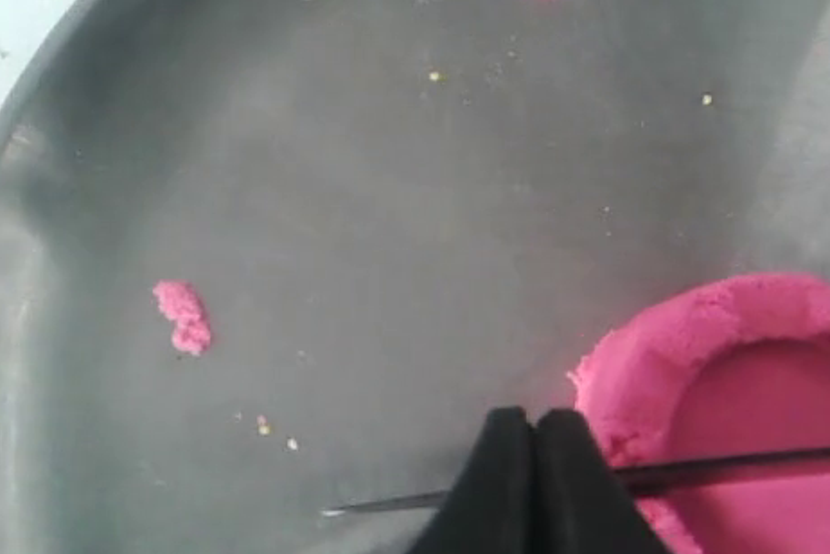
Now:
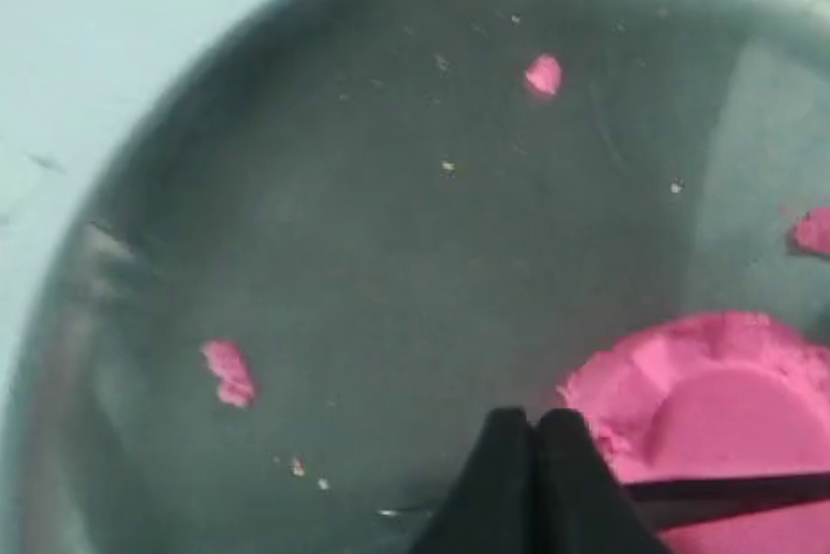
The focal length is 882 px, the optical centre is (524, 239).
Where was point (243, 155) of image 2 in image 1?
[195, 67]
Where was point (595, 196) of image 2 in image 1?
[609, 110]
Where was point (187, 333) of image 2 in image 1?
[132, 269]
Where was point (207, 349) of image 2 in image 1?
[155, 288]
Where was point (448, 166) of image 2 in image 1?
[435, 77]
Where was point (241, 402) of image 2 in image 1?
[197, 349]
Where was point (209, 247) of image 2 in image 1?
[155, 172]
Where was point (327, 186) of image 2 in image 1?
[294, 102]
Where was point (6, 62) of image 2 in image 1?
out of view
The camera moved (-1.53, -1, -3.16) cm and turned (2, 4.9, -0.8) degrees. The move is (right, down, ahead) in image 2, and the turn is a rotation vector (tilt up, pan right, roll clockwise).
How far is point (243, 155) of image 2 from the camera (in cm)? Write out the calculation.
Match in image 1: (195, 67)
Lens distortion: small
Without the rotation = (195, 67) rotated by (-2, -4.9, 0.8) degrees = (111, 88)
Parallax in x = 111 - 243 = -132 px
Pixels from centre = 111 - 524 = -413 px
Depth = (focal length * move right - pixels from centre * move ahead) / parallax = (882 * (-1.53) - (-413) * (-3.16)) / (-132) = (-1349.46 - 1305.08) / (-132) = -2654.54 / (-132) = 20.1 cm
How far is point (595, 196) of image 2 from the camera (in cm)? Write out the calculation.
Match in image 1: (609, 110)
Lens distortion: small
Without the rotation = (609, 110) rotated by (-2, -4.9, 0.8) degrees = (535, 143)
Parallax in x = 535 - 595 = -60 px
Pixels from centre = 535 - 524 = 11 px
Depth = (focal length * move right - pixels from centre * move ahead) / parallax = (882 * (-1.53) - 11 * (-3.16)) / (-60) = (-1349.46 - (-34.76)) / (-60) = -1314.7 / (-60) = 21.9 cm
